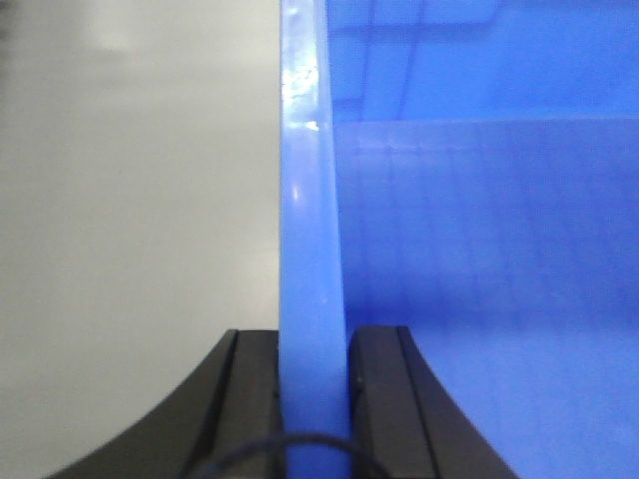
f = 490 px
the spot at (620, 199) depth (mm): 320
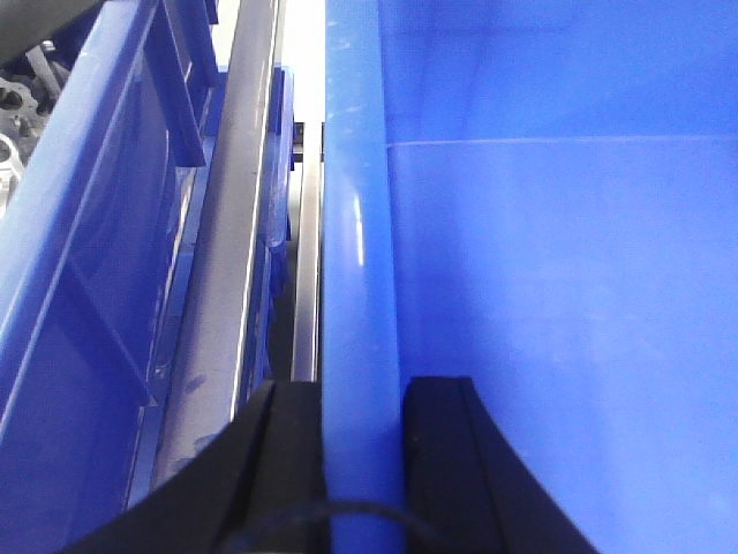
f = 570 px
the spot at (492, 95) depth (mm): 299
